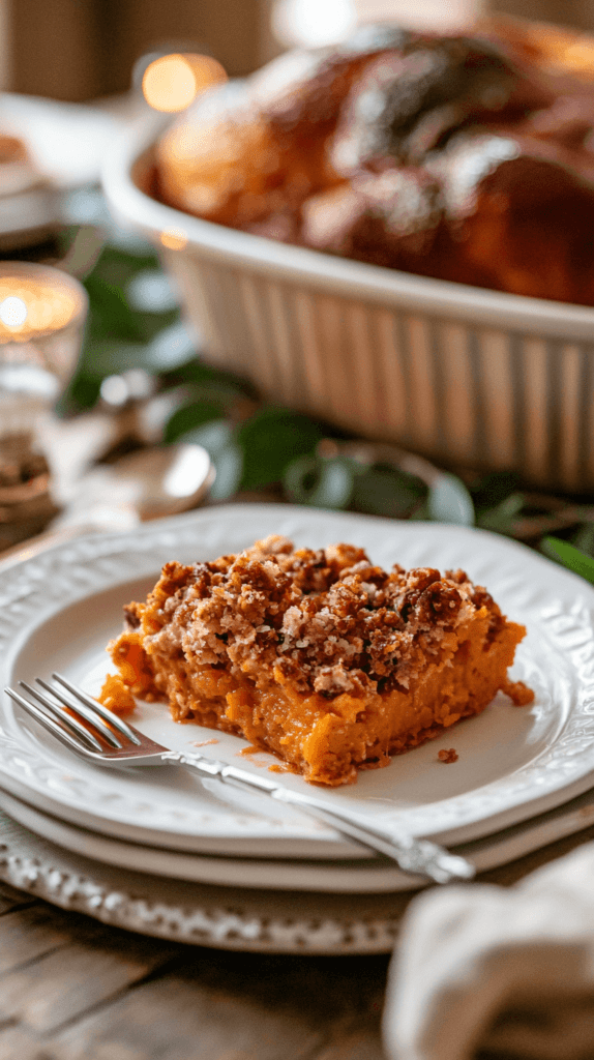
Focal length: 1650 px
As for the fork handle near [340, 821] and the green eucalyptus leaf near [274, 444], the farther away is the green eucalyptus leaf.
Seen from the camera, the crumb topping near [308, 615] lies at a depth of 18 inches.
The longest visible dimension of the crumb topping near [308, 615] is 4 inches.
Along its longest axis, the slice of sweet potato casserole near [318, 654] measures 4 inches.
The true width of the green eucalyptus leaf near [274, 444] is 1 inch.
